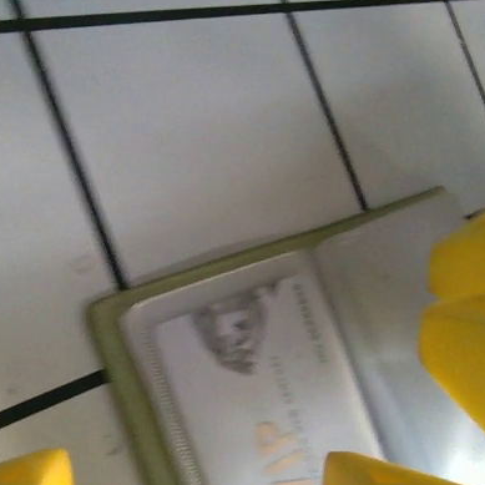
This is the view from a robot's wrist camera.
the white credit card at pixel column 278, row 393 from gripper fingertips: 5.3cm
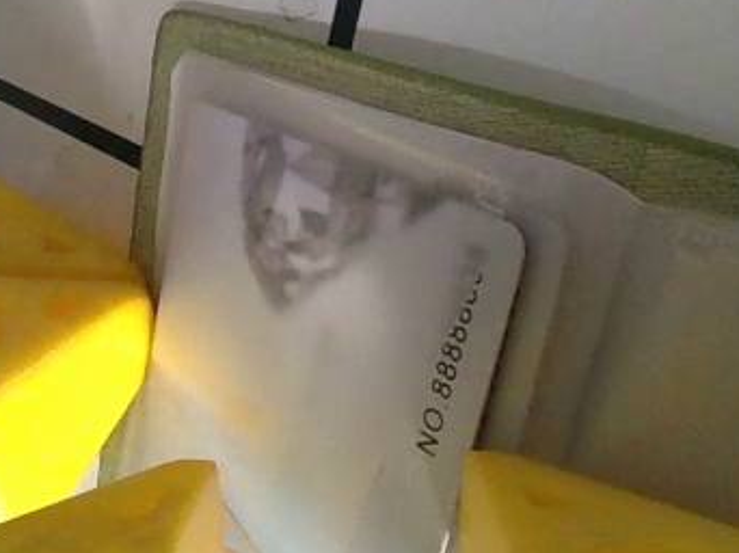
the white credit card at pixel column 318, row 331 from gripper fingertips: 2.1cm
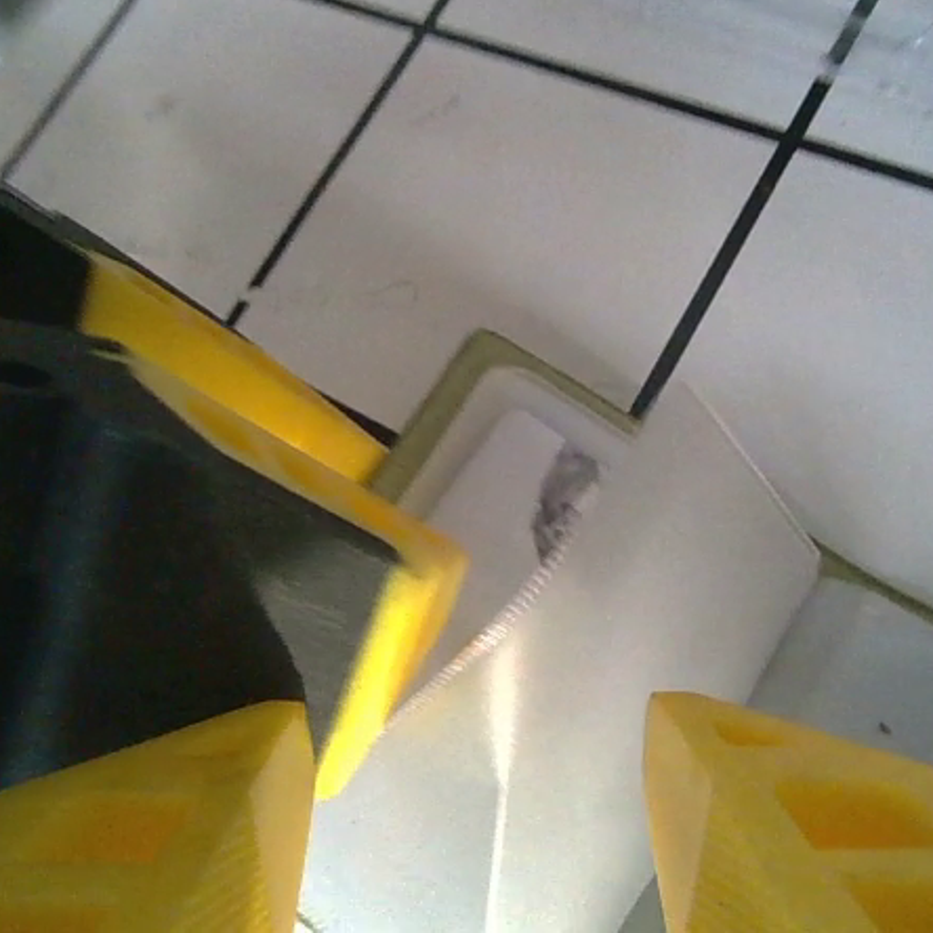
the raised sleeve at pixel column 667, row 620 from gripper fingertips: 6.3cm
